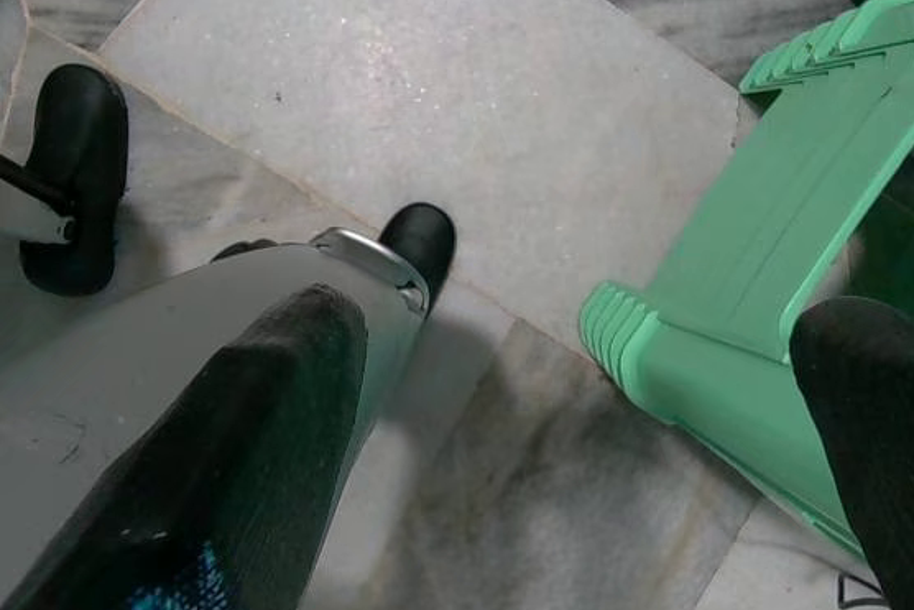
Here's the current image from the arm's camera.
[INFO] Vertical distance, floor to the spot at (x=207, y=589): 57.7 centimetres.
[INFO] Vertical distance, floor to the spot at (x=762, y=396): 31.2 centimetres.
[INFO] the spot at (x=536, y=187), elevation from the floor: 0.0 centimetres.
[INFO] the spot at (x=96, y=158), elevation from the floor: 2.4 centimetres.
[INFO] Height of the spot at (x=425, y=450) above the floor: 0.0 centimetres.
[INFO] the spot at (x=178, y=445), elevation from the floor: 57.1 centimetres.
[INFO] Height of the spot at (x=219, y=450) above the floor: 57.2 centimetres.
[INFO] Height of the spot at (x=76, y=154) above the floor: 3.1 centimetres.
